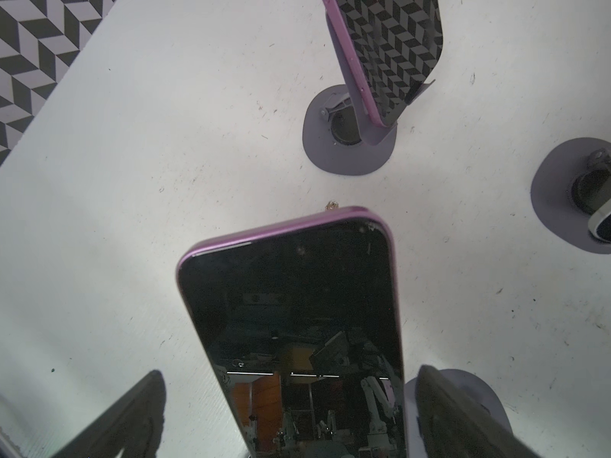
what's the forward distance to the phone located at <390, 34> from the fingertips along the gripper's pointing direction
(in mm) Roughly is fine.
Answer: Approximately 127 millimeters.
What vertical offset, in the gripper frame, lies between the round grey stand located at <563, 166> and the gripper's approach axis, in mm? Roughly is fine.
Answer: Up by 45 millimeters.
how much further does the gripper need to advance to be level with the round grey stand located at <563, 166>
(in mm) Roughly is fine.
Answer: Approximately 150 millimeters.
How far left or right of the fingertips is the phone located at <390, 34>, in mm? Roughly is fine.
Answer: Right by 68 millimeters.
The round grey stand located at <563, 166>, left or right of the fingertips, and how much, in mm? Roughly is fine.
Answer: Right by 234 millimeters.
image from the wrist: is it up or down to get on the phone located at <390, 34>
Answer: Up.
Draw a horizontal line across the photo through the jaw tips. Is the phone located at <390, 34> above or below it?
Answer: Above.
